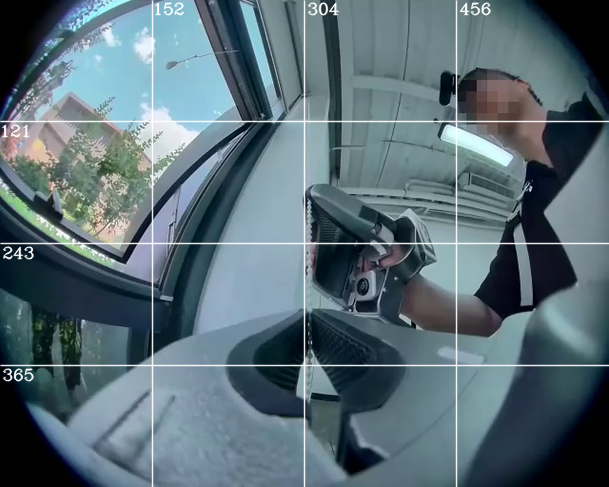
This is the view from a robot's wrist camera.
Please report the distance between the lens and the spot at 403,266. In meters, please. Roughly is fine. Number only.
0.13
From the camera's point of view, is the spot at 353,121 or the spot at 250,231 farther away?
spot at 353,121
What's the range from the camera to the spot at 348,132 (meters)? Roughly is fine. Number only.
1.17
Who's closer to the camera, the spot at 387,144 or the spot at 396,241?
spot at 396,241
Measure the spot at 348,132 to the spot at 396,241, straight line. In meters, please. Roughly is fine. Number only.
1.49
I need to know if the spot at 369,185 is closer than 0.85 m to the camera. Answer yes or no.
No.
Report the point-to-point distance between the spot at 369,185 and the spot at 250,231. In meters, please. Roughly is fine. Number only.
2.09
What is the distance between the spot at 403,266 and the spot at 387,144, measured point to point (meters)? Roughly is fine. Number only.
1.83
